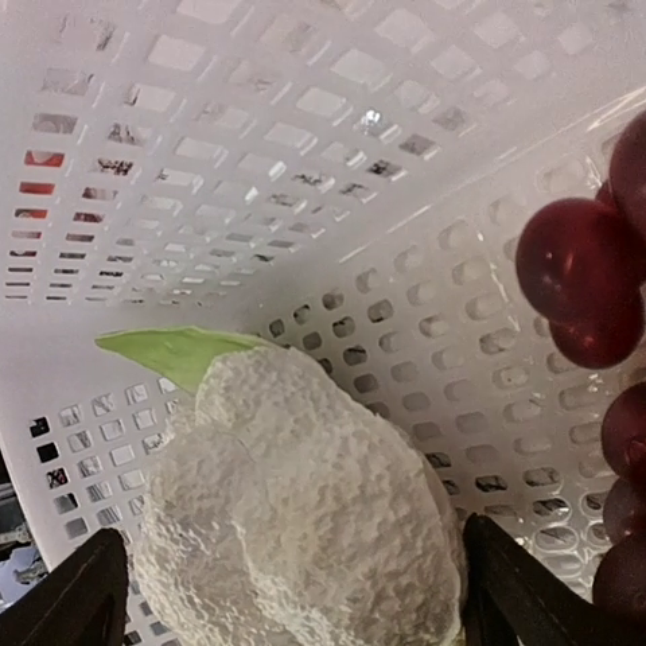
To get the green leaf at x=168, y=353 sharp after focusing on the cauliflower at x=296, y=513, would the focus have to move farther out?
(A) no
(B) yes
B
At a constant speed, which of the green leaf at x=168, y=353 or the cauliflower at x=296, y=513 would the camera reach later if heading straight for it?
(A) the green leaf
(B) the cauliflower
A
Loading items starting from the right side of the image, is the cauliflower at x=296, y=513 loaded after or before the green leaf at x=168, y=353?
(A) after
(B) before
B
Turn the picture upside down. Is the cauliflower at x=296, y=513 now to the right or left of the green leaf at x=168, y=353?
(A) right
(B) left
B
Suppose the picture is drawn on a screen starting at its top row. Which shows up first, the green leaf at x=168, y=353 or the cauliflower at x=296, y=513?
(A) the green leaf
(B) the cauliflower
A
